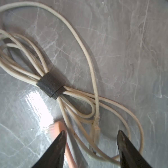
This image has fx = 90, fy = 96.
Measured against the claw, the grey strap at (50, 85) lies left.
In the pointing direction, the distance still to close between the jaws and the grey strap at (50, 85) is 0.026 meters.
